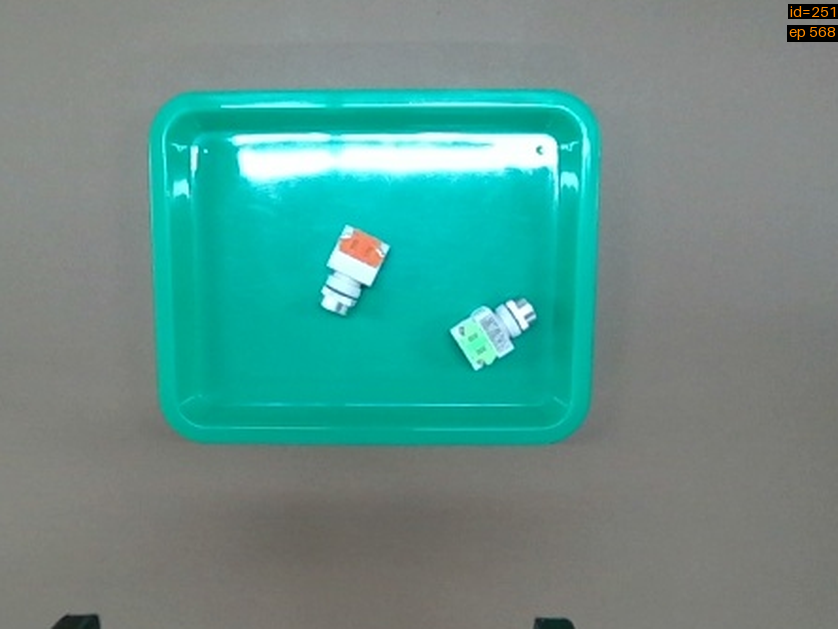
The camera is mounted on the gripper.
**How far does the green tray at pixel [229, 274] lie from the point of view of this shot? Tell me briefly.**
About 22.8 in.

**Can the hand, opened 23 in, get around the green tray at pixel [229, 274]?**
Yes

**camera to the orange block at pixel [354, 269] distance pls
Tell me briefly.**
Looks like 21.3 in.

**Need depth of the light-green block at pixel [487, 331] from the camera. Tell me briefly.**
Close to 21.6 in.

